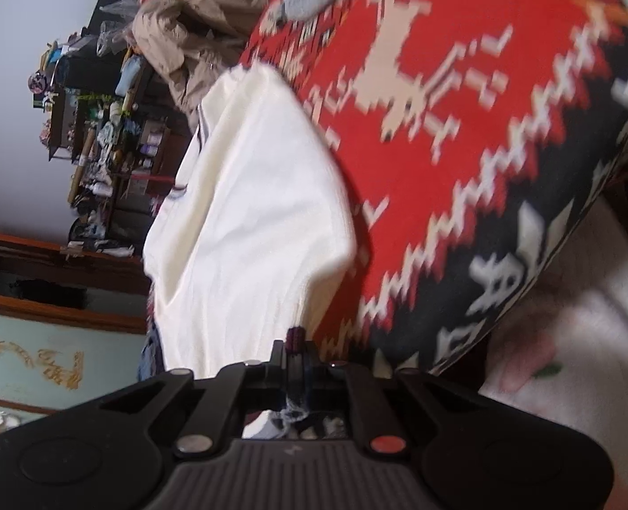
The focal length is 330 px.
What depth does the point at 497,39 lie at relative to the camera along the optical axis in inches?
3.70

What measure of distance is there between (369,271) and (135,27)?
113.2 cm

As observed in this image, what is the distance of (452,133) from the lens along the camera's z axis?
0.367 ft

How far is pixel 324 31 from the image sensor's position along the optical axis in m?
0.216

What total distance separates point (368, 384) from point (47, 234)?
123.08 inches

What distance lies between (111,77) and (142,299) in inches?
95.09

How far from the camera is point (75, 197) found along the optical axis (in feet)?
6.114

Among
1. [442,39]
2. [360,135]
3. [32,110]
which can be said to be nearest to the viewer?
[442,39]

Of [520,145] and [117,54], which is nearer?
[520,145]

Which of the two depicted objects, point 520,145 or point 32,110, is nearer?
point 520,145

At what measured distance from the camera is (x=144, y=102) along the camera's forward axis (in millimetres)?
1367

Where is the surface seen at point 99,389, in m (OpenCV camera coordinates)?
(-1.235, 0.774, 1.508)

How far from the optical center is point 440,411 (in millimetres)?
63

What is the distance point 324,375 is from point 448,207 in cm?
7.1

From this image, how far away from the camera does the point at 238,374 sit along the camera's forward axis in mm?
87

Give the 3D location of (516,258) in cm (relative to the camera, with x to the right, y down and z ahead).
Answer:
(6.1, 0.0, 8.6)

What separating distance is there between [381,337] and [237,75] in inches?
15.54

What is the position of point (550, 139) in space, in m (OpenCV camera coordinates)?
(0.073, -0.036, 0.078)

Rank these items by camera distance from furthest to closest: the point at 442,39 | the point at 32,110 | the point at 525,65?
the point at 32,110, the point at 442,39, the point at 525,65

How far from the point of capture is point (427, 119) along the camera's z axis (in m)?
0.124

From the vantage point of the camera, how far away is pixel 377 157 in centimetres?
14.7

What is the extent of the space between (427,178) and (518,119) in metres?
0.044

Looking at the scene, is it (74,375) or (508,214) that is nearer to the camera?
(508,214)
